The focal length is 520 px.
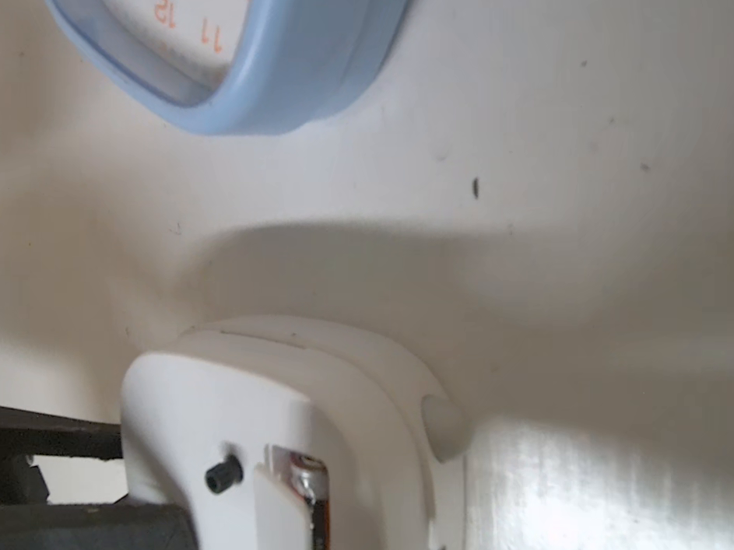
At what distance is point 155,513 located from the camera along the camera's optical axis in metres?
0.123

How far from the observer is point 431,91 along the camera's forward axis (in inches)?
4.54

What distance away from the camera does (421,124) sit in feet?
0.384

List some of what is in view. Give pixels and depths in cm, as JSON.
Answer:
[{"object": "battery", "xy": [315, 521], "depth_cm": 10.5}]

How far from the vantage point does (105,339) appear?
189mm

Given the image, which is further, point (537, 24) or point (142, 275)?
point (142, 275)

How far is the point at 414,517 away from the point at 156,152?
0.402ft

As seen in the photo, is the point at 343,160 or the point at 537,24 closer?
the point at 537,24

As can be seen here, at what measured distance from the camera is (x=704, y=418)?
0.327ft

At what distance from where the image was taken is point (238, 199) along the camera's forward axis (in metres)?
0.144

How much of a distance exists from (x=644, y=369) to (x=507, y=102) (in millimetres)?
54

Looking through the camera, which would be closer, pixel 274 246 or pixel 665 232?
pixel 665 232

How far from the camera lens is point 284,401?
0.105 metres

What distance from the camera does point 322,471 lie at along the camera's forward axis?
10.4 cm

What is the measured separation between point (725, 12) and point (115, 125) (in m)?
0.156

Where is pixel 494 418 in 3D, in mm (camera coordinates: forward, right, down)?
(119, 28, 31)

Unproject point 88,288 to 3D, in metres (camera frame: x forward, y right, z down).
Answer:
(0.190, -0.106, 0.005)

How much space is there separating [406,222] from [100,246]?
0.398 feet
